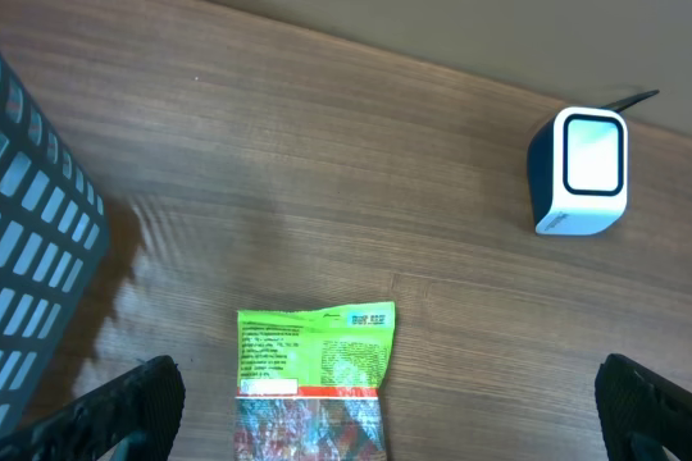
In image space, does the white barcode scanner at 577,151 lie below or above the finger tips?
In the picture, the white barcode scanner at 577,151 is above the finger tips.
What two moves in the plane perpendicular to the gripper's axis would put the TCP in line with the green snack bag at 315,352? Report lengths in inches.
Aligning the claw with the green snack bag at 315,352 in gripper coordinates takes 2.5 in to the left and 7.2 in down.
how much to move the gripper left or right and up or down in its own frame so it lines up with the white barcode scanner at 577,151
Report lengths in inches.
In the tool frame, pointing the fingers straight at the white barcode scanner at 577,151 calls for a shift of 7.6 in to the right and 1.6 in down.
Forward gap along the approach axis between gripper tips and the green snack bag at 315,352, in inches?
Moving straight along its axis, the tool tip reaches the level of the green snack bag at 315,352 after 8.2 in.
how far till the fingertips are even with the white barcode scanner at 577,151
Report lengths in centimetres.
In the gripper's forward direction, the gap from the tips to the white barcode scanner at 577,151 measures 35.1 cm.
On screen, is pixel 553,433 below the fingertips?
Yes.
